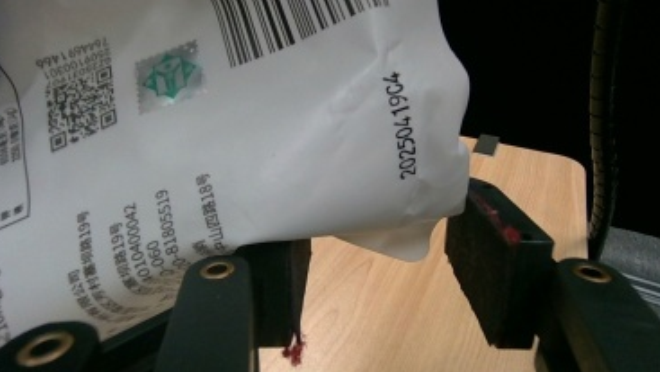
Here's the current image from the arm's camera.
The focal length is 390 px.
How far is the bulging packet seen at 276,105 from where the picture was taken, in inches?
About 2.9 inches.
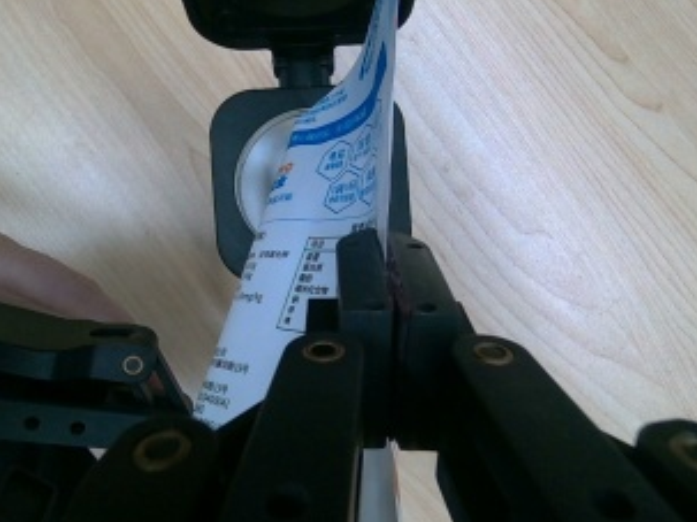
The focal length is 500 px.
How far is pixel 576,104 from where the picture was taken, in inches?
About 11.0 inches.
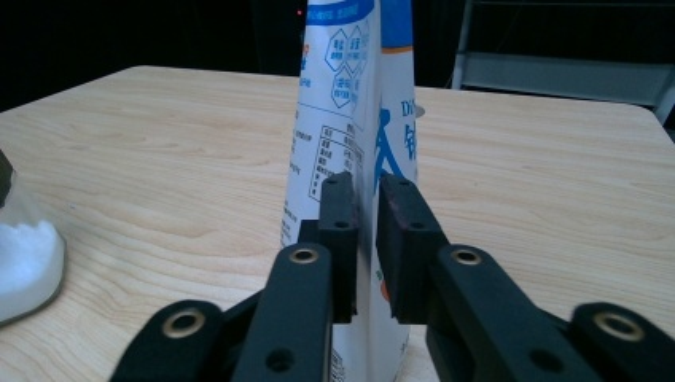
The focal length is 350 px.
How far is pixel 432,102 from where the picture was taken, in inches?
About 16.4 inches.
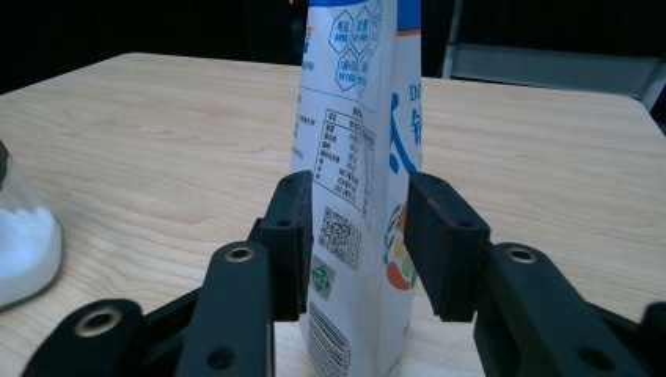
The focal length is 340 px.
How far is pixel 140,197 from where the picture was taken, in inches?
About 10.8 inches.
